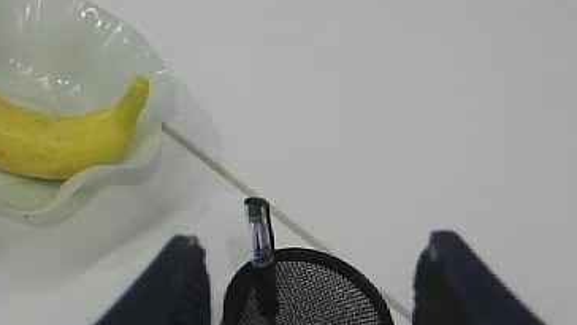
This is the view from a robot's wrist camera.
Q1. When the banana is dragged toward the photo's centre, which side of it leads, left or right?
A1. Right.

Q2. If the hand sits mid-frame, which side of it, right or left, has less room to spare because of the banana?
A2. Left.

